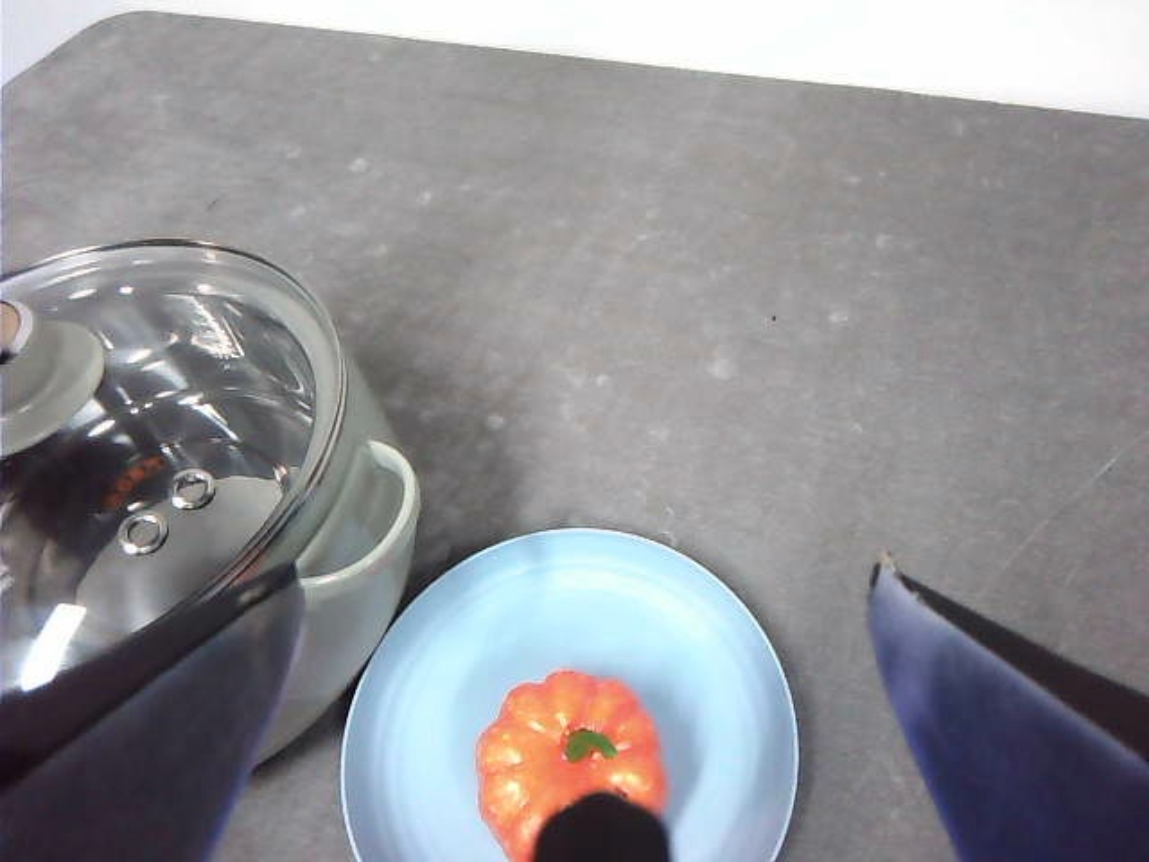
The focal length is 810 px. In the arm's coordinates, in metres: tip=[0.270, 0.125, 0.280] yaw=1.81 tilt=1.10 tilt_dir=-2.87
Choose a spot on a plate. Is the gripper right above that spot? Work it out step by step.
Plate: at (699, 627)
Going straight down, the gripper lands: below the picture
Gap right in the picture: about 0.045 m
Gap up in the picture: about 0.121 m
Picture right, in the arm's axes = (cos(yaw), sin(yaw)) = (cos(1.81), sin(1.81)) = (-0.237, 0.972)
Picture up, in the arm's axes = (-sin(yaw), cos(yaw)) = (-0.972, -0.237)
Move = gap right * picture right + gap up * picture up = 0.045 * (-0.237, 0.972) + 0.121 * (-0.972, -0.237) = (-0.128, 0.015) m
New position = tip + move = (0.270, 0.125) + (-0.128, 0.015) = (0.142, 0.140) m
Length of the move = sqrt((-0.128)^2 + 0.015^2) = 0.129 m
Lined up (within 0.02 m)? 0.129 >= 0.02, so no
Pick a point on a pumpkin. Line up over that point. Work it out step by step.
Pumpkin: at (570, 765)
Going straight down, the gripper lands: below the picture
Gap right in the picture: about -0.015 m
Gap up in the picture: about 0.041 m
Picture right, in the arm's axes = (cos(yaw), sin(yaw)) = (cos(1.81), sin(1.81)) = (-0.237, 0.972)
Picture up, in the arm's axes = (-sin(yaw), cos(yaw)) = (-0.972, -0.237)
Move = gap right * picture right + gap up * picture up = -0.015 * (-0.237, 0.972) + 0.041 * (-0.972, -0.237) = (-0.036, -0.024) m
New position = tip + move = (0.270, 0.125) + (-0.036, -0.024) = (0.234, 0.101) m
Length of the move = sqrt((-0.036)^2 + (-0.024)^2) = 0.043 m
Lined up to begin with (within 0.02 m)? 0.043 >= 0.02, so no
